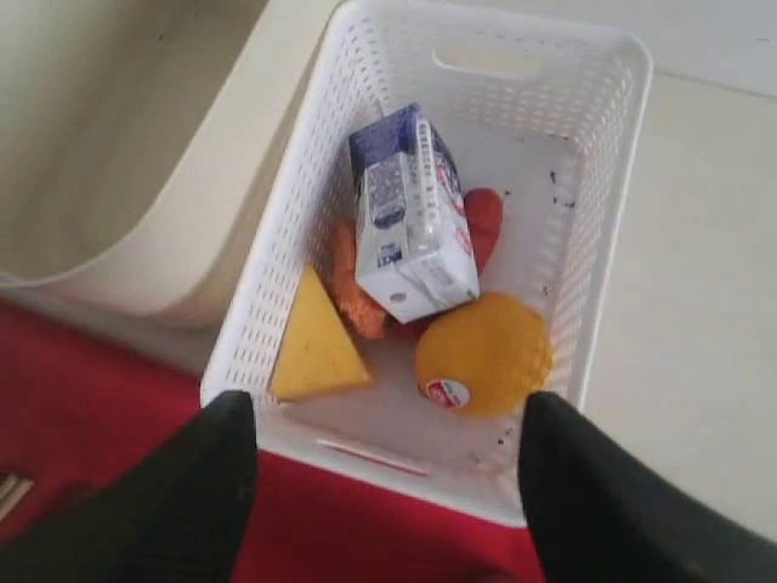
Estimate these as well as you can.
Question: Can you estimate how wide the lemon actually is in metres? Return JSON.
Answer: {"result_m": 0.064}

